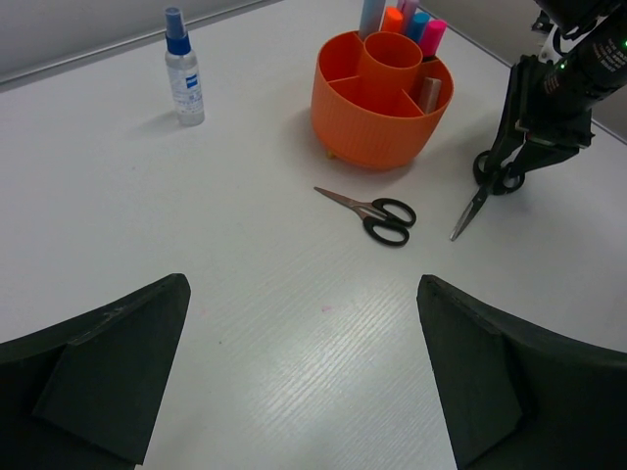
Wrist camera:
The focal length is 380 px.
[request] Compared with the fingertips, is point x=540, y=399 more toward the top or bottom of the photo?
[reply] Bottom.
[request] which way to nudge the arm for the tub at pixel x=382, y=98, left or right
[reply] Right.
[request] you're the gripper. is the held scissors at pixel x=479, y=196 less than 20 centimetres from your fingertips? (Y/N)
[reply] N.
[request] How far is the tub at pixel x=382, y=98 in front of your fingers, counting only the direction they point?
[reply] ~28.7 centimetres.
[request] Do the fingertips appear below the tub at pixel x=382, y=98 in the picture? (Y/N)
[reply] Y.
